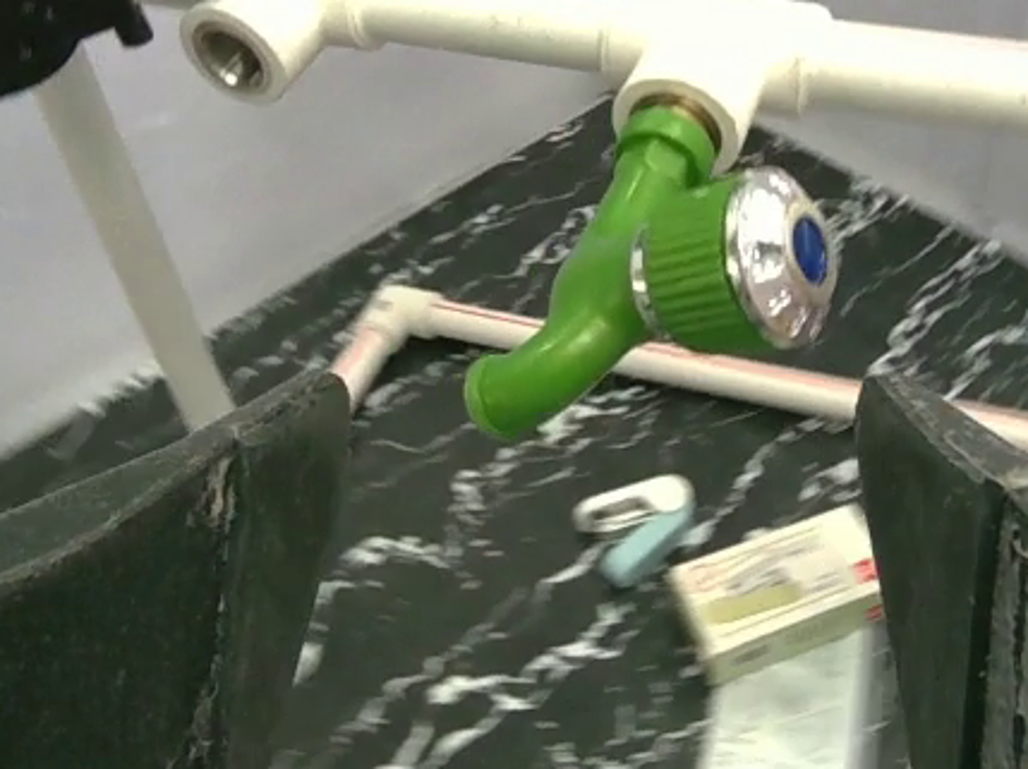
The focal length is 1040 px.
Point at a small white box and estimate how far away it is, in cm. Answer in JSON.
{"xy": [775, 595], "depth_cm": 54.6}
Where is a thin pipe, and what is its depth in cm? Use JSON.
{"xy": [77, 113], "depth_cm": 41.8}
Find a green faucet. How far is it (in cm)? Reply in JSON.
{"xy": [698, 264], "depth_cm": 21.5}
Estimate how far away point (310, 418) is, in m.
0.13
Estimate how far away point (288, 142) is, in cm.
81.5
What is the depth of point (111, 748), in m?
0.08
